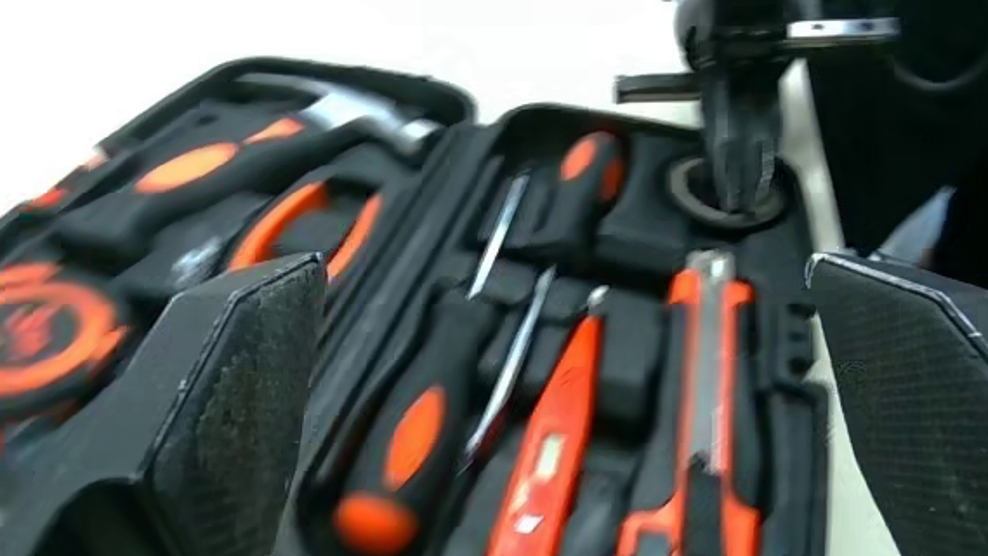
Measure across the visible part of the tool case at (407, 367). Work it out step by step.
Physical size ≈ 23.8 cm
Opposite edges: (86, 372), (812, 361)
Size in pixels = √((812 − 86)² + (372 − 361)²) = 726 px
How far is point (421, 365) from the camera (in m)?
0.223
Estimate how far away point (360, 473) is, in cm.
19.8
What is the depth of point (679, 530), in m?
0.191
